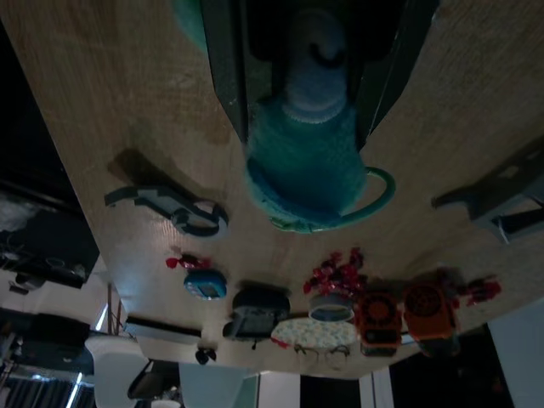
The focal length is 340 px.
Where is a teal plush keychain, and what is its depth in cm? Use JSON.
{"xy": [307, 173], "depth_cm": 6.9}
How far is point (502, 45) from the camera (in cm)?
21.2
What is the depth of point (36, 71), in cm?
23.9
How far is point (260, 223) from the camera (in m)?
0.385
